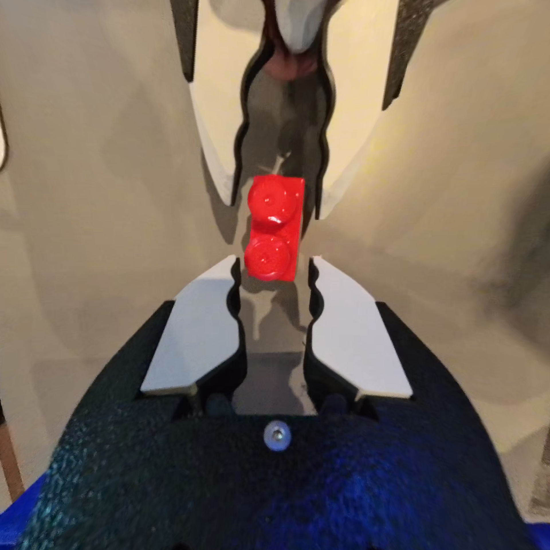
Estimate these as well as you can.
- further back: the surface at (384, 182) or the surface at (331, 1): the surface at (384, 182)
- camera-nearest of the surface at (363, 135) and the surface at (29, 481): the surface at (363, 135)
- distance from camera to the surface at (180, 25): 9 centimetres
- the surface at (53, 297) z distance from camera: 23 centimetres
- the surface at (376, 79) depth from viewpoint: 10 centimetres
